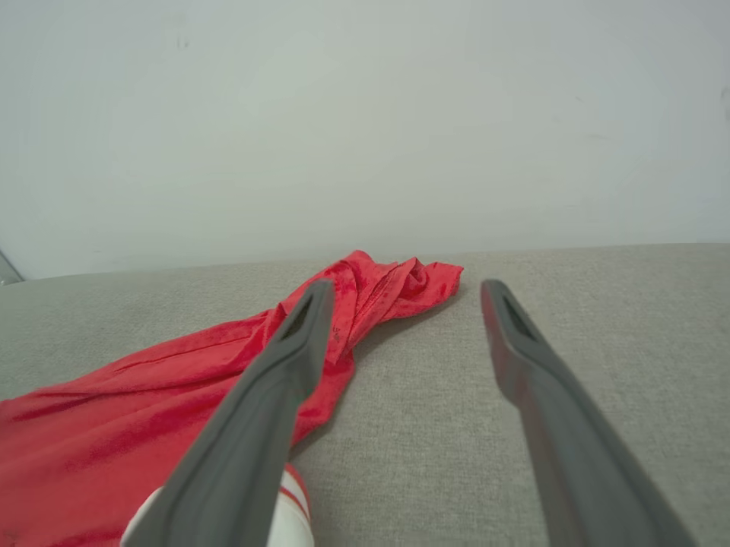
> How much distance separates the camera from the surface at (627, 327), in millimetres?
266 millimetres
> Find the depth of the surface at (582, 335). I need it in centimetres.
26.7 centimetres
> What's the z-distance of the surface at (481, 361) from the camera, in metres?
0.264 metres
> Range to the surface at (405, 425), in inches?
9.2 inches
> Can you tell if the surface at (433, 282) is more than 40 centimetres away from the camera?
No
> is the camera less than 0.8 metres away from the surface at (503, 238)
Yes
